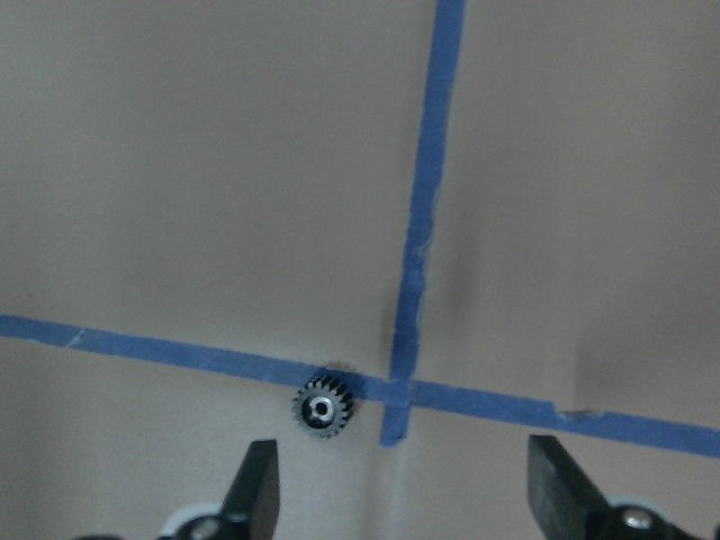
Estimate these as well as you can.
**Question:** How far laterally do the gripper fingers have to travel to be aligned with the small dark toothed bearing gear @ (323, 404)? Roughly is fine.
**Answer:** Maybe 3 cm left.

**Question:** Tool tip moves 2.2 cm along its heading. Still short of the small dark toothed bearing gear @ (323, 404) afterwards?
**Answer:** Yes.

